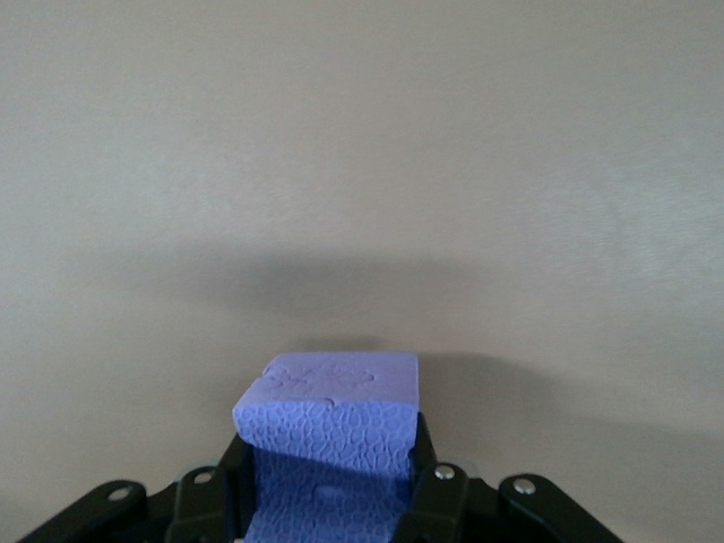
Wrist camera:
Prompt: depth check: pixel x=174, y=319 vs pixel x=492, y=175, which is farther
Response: pixel x=174, y=319

